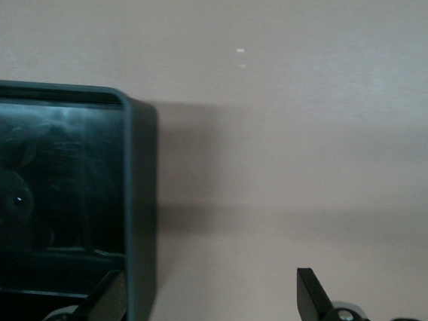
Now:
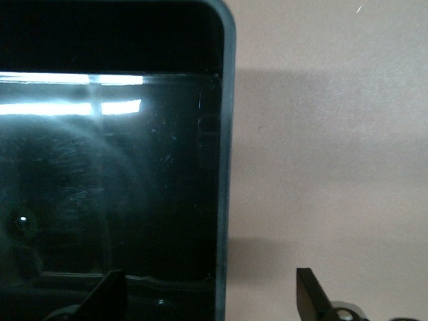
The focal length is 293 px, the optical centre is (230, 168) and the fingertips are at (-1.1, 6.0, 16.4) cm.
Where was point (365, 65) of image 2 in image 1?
[255, 100]
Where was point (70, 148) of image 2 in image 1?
[51, 151]
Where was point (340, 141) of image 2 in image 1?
[242, 144]
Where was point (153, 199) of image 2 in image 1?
[109, 187]
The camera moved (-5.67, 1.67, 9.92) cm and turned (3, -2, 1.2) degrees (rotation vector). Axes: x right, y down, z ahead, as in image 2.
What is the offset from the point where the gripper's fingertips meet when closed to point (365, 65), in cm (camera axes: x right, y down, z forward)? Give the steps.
Same point in image 1: (255, 100)
Lens distortion: small
With the camera's turn undone = (255, 100) rotated by (-3, 2, -1.2) degrees = (264, 115)
Parallax in x = 264 - 365 = -101 px
Pixels from centre = 264 - 230 = 34 px
Depth = (focal length * move right - pixels from centre * move ahead) / parallax = (293 * (-5.67) - 34 * 9.92) / (-101) = (-1661.31 - 337.28) / (-101) = -1998.59 / (-101) = 19.8 cm
Right of the camera ≈ 9.2 cm
Down from the camera ≈ -7.1 cm
Offset = (right, down, depth) - fingertips = (9.2, -7.1, 19.8) - (-1.1, 6.0, 16.4) = (10.3, -13.1, 3.4) cm
Would the fingertips close on that exact spot? no
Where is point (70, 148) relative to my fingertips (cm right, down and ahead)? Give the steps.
Same point in image 1: (51, 151)
Lens distortion: small
With the camera's turn undone = (51, 151) rotated by (-3, 2, -1.2) degrees = (65, 170)
Parallax in y = 170 - 148 = 22 px
Pixels from centre = 170 - 168 = 2 px
Depth = (focal length * move down - pixels from centre * move ahead) / parallax = (293 * 1.67 - 2 * 9.92) / 22 = (489.31 - 19.84) / 22 = 469.47 / 22 = 21.3 cm
Right of the camera ≈ -11.8 cm
Down from the camera ≈ -1.5 cm
Offset = (right, down, depth) - fingertips = (-11.8, -1.5, 21.3) - (-1.1, 6.0, 16.4) = (-10.7, -7.5, 4.9) cm
Would the fingertips close on that exact spot? no
